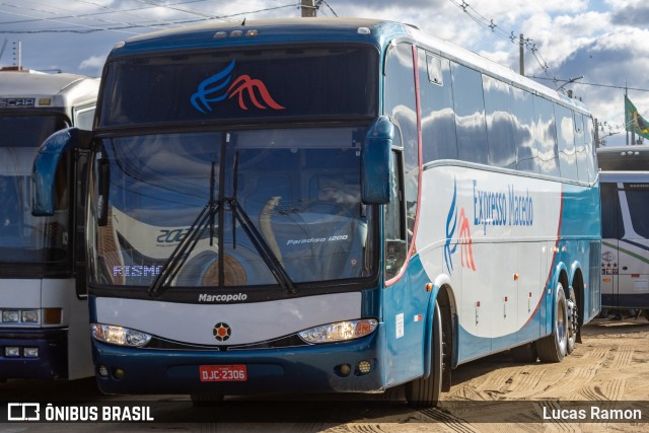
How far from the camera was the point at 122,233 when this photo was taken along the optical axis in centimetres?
1141

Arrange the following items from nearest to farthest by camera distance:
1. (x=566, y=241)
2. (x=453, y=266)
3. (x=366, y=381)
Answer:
1. (x=366, y=381)
2. (x=453, y=266)
3. (x=566, y=241)

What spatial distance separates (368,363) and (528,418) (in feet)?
6.75

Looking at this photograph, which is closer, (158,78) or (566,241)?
(158,78)

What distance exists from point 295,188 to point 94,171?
189cm

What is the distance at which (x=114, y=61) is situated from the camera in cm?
1195

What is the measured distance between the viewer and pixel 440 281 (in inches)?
509

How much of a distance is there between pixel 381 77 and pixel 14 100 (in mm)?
4168

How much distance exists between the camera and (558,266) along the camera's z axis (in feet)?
62.0

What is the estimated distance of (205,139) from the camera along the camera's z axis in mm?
11273

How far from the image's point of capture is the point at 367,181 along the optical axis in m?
10.5

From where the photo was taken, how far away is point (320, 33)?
1150 cm

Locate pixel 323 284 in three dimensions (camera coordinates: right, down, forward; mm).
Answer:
(-4, 555, 10930)

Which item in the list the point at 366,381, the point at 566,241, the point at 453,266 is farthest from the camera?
the point at 566,241

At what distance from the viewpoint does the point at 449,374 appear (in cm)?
1346

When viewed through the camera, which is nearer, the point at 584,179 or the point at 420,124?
the point at 420,124

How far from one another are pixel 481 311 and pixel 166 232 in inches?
183

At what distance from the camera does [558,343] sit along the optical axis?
1877cm

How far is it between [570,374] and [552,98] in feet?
15.4

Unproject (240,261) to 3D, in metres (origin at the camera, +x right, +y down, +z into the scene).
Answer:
(-0.69, 0.37, 11.02)

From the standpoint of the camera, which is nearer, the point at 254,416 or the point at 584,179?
the point at 254,416

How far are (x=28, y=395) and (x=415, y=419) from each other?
194 inches

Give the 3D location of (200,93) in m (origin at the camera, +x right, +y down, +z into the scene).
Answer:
(-1.07, -1.06, 11.51)
